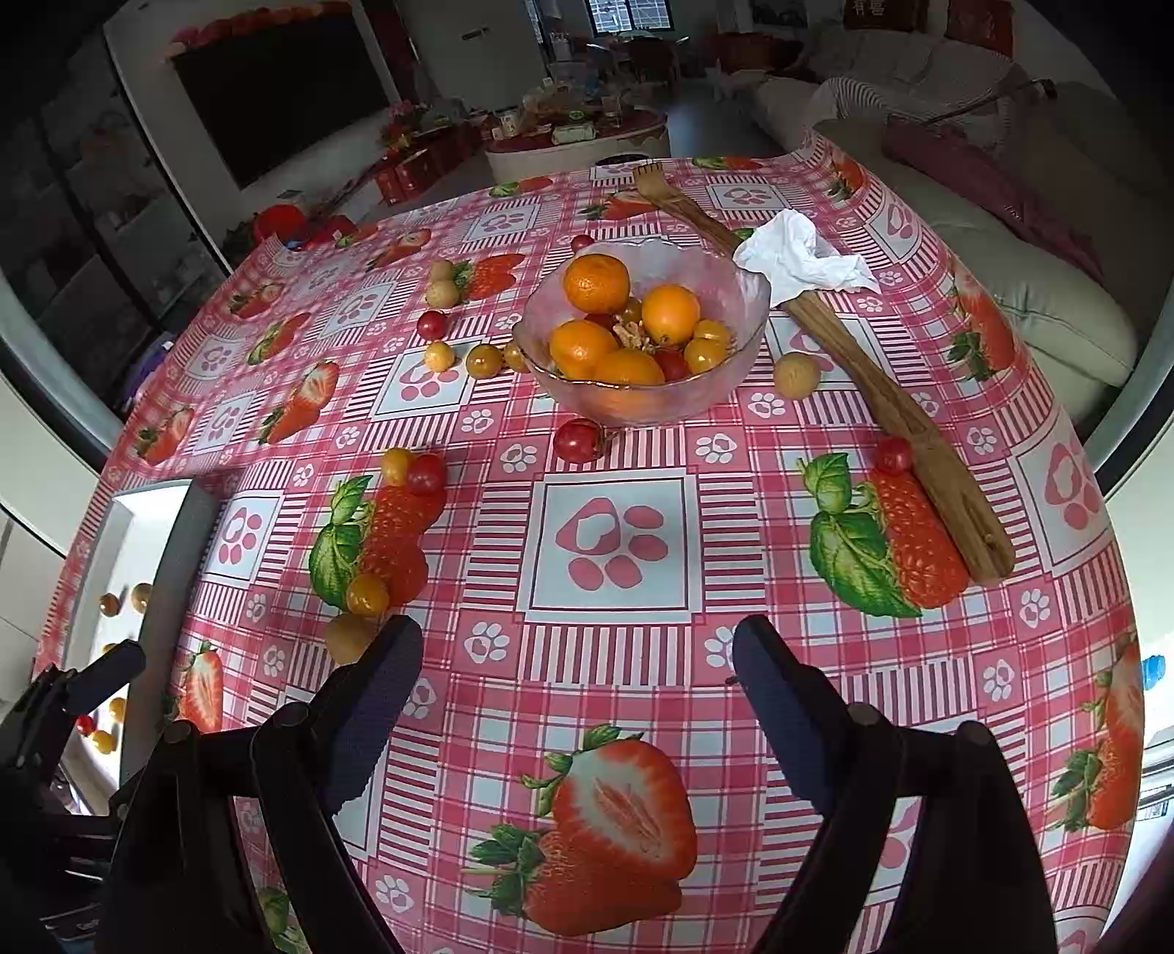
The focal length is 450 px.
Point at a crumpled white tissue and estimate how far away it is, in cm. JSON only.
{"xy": [797, 254], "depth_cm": 22.5}
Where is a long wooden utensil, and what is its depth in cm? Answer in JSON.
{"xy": [866, 368], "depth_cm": 20.1}
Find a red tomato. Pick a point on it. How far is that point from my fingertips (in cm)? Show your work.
Where the fingertips would meet: at (579, 626), depth ≈ 12.9 cm
Red tomato: at (578, 441), depth ≈ 20.3 cm
Forward = object depth − fingertip depth = 20.3 − 12.9 = 7.4 cm
Right of the fingertips ≈ 0.0 cm
Down from the fingertips ≈ -6.4 cm
Distance = √(forward² + right² + down²) = √(7.4² + 0.0² + (-6.4)²) = 9.8 cm
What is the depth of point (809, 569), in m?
0.165
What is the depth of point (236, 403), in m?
0.349
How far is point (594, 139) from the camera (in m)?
1.194
